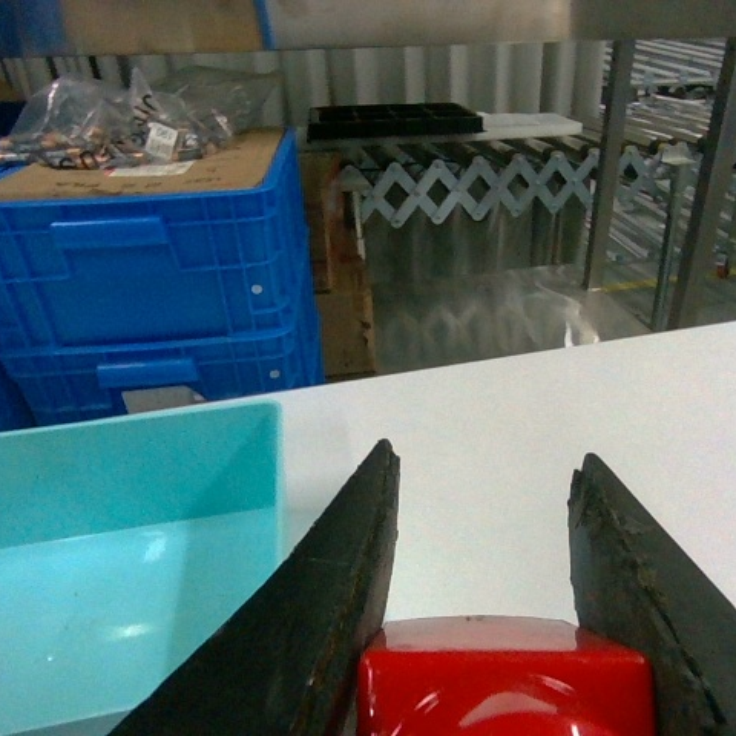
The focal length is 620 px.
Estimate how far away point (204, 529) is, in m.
0.479
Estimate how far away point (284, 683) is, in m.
0.057
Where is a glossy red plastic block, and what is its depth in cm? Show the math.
Position in the image: (502, 689)
Opposite edges: (358, 676), (652, 676)
Apparent span = 652 - 358 = 294 px
Actual span ≈ 3.2 cm
Depth = focal length · actual span / apparent span = 620 · 3.2 / 294 = 6.7 cm
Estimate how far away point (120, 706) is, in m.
0.367
